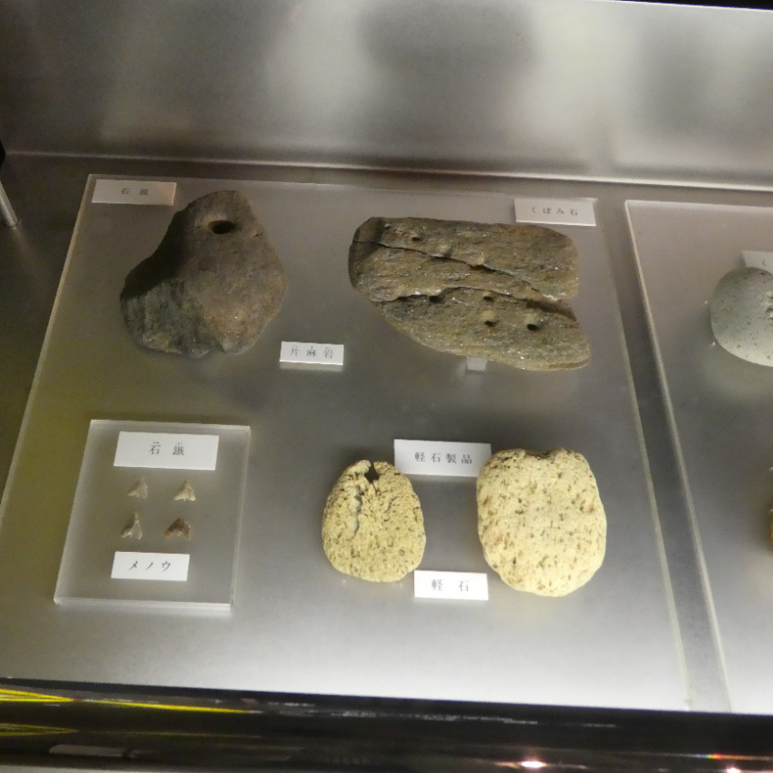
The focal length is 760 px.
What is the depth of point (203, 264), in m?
0.641
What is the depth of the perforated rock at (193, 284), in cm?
67.6
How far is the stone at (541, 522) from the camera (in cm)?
58.6
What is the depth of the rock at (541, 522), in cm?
58.6
